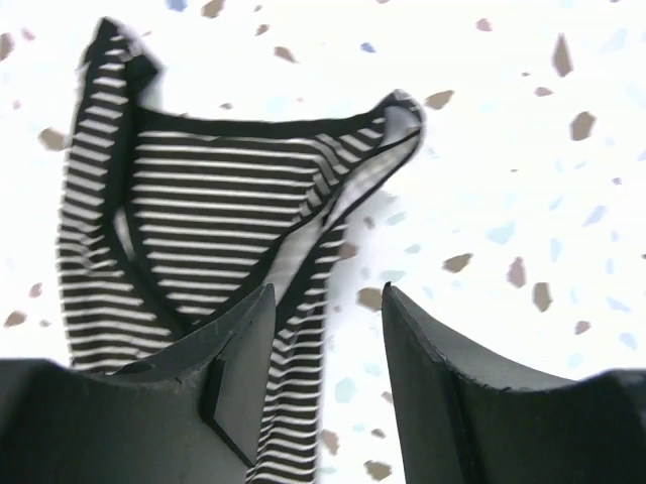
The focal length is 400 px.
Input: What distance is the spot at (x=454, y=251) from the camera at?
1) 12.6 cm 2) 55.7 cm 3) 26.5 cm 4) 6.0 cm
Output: 3
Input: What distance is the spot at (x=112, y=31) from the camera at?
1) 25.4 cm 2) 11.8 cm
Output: 1
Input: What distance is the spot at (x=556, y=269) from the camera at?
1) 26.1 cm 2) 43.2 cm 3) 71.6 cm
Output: 1
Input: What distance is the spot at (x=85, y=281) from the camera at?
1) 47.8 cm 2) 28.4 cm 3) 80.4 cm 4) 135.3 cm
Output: 2
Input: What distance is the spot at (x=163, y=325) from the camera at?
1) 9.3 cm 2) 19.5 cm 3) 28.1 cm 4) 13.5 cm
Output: 3
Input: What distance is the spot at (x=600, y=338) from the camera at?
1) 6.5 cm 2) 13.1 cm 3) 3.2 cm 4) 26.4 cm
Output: 4
